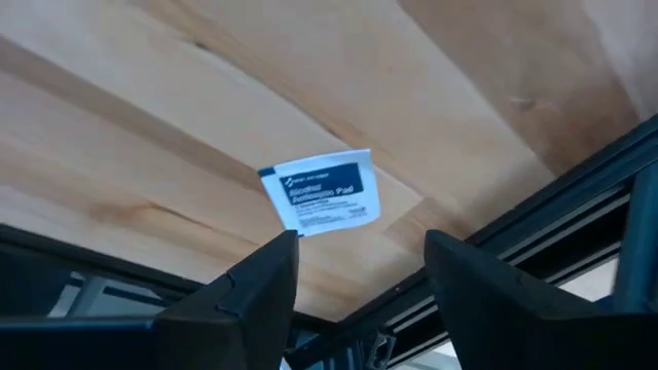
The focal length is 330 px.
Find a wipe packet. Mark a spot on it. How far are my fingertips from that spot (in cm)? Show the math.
Where the fingertips would meet: pixel (368, 242), depth ≈ 10.9 cm
Wipe packet: pixel (321, 186), depth ≈ 16.1 cm
Forward = object depth − fingertip depth = 16.1 − 10.9 = 5.2 cm
Right of the fingertips ≈ -1.8 cm
Down from the fingertips ≈ -1.8 cm
Distance = √(forward² + right² + down²) = √(5.2² + (-1.8)² + (-1.8)²) = 5.8 cm
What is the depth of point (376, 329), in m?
0.24
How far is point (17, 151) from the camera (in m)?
0.13
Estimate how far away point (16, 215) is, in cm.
15.1
